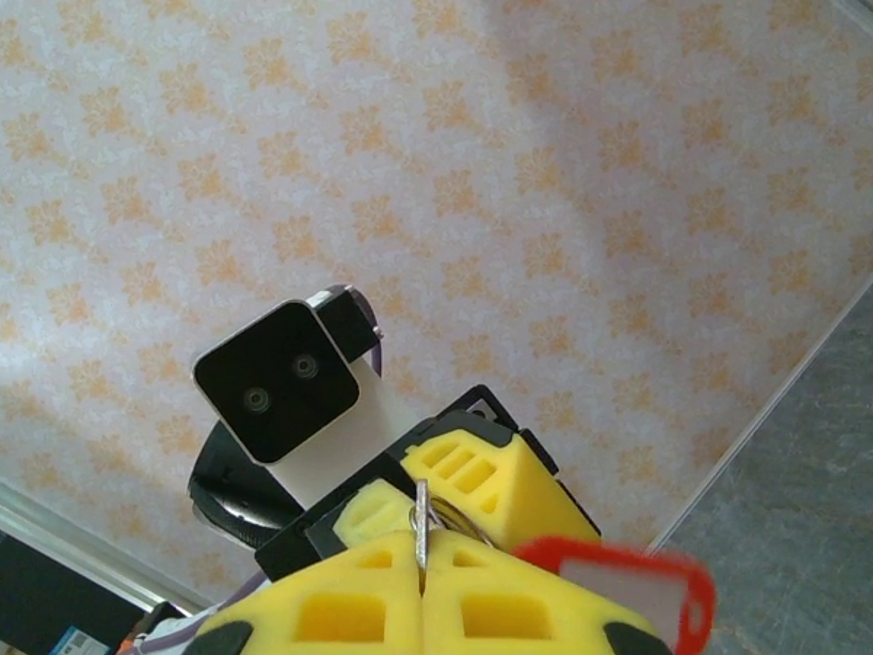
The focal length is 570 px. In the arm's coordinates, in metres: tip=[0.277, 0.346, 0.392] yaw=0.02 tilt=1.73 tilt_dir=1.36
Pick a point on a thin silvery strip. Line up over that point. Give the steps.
Thin silvery strip: at (421, 527)
Where the gripper would land: below the picture
Error right in the picture: about 0.006 m
Error up in the picture: about -0.005 m (measured in the arm's xy plane; from this camera angle, the point appears above the landing spot)
Picture right, in the arm's axes = (cos(yaw), sin(yaw)) = (cos(0.02), sin(0.02)) = (1.000, 0.020)
Picture up, in the arm's axes = (-sin(yaw), cos(yaw)) = (-0.020, 1.000)
Move = error right * picture right + error up * picture up = 0.006 * (1.000, 0.020) + (-0.005) * (-0.020, 1.000) = (0.006, -0.005) m
New position = tip + move = (0.277, 0.346) + (0.006, -0.005) = (0.283, 0.341) m
Length of the move = sqrt(0.006^2 + (-0.005)^2) = 0.008 m
Lined up before moving (within 0.02 m)? 0.008 < 0.02, so yes
